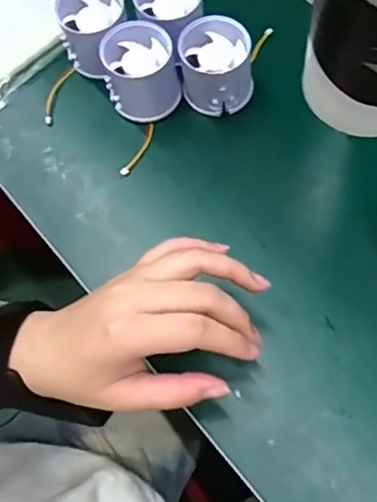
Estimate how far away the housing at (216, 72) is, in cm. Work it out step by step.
Endpoints: (215, 15), (215, 117)
True size ≈ 7.8 cm
Apparent size = 117 - 15 = 102 px
Focal length ≈ 540 px
Distance from the camera = focal length * true size / apparent size = 540 * 7.8 / 102 = 41.3 cm
